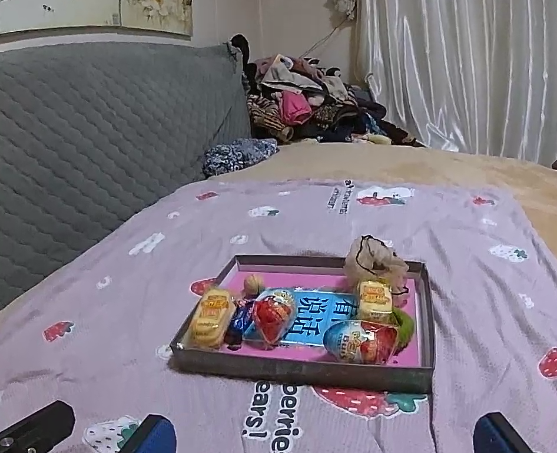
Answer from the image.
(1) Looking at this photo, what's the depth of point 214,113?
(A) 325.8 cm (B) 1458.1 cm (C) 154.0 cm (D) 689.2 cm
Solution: C
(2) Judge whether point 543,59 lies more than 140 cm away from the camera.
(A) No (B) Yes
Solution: B
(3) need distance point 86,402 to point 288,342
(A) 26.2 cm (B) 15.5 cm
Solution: A
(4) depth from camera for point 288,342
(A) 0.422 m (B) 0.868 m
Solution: A
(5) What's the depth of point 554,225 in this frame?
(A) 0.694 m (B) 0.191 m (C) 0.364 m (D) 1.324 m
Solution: A
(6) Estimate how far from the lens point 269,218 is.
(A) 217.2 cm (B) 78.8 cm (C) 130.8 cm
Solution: B
